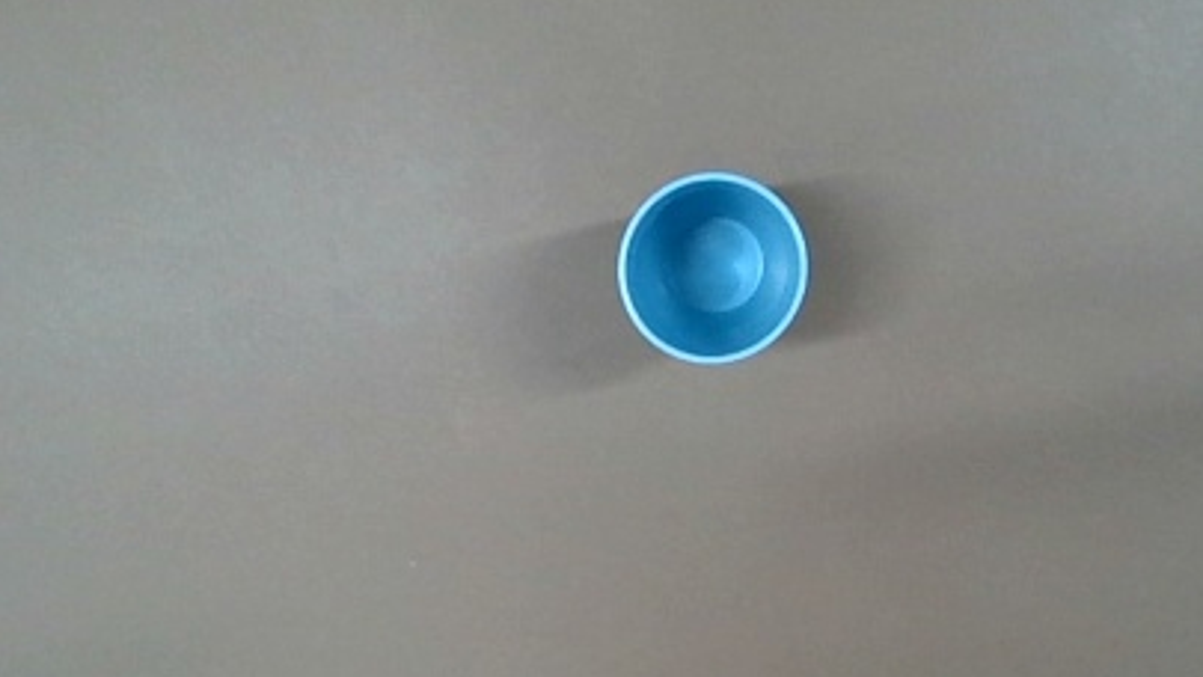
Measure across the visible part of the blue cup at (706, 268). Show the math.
Actual size ≈ 8.2 cm
Edges: (619, 268), (806, 268)
Apparent size = 806 - 619 = 187 px
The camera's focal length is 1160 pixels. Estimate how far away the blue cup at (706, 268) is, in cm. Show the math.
Distance = focal length × actual size / apparent size = 1160 × 8.2 / 187 = 50.9 cm
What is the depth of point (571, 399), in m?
0.59
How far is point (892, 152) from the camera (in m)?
0.57
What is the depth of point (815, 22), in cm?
55.8
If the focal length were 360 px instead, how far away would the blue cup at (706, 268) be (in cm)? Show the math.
Distance = focal length × actual size / apparent size = 360 × 8.2 / 187 = 15.8 cm
